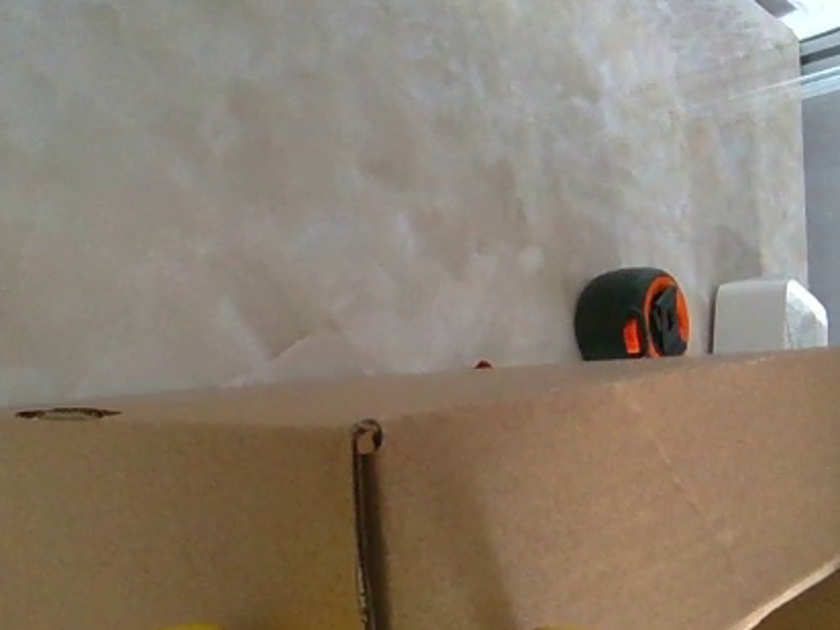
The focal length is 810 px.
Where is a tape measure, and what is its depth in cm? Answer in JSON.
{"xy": [633, 312], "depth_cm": 35.8}
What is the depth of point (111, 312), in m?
0.22
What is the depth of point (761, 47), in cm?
55.8
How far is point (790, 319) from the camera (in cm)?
46.6
